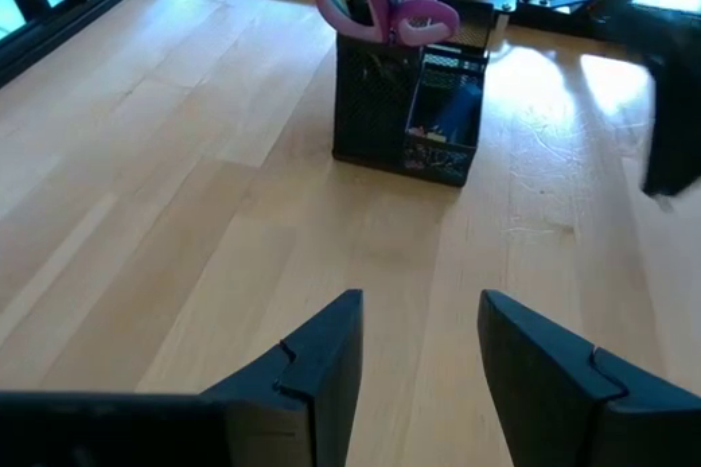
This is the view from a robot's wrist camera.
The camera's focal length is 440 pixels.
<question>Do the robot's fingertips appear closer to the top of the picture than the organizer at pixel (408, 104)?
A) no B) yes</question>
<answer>A</answer>
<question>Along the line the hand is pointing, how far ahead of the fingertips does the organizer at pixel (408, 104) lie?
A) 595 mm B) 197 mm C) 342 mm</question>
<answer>B</answer>
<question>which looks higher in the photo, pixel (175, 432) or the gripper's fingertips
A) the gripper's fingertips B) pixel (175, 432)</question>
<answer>A</answer>
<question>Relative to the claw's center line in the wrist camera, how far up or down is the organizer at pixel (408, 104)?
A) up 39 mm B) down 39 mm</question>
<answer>A</answer>
